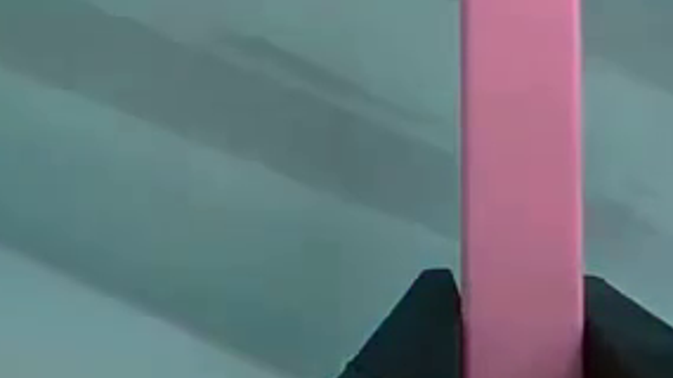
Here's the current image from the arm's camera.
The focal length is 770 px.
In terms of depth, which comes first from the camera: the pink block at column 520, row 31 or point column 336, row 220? It's the pink block at column 520, row 31.
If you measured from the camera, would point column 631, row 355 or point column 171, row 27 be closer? Looks like point column 631, row 355.
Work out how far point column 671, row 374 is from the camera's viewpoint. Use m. Depth: 0.071m.
